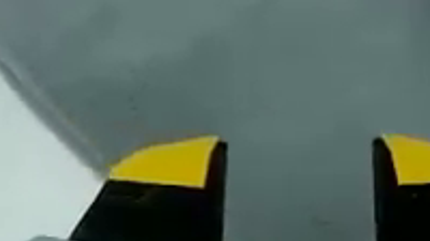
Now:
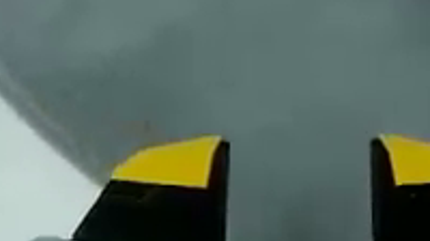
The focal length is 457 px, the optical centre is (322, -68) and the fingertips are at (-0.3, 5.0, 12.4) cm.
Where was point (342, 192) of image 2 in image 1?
[350, 198]
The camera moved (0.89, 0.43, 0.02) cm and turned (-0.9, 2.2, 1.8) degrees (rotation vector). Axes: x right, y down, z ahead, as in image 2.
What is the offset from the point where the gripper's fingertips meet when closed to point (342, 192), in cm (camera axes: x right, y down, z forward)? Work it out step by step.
Match in image 1: (350, 198)
Lens distortion: too large to triangulate
Depth ~ 16.3 cm
Right of the camera ~ 0.8 cm
Down from the camera ~ 10.5 cm
Offset = (right, down, depth) - fingertips = (0.8, 10.5, 16.3) - (-0.3, 5.0, 12.4) = (1.1, 5.5, 3.9) cm
Would the fingertips close on that exact spot? no
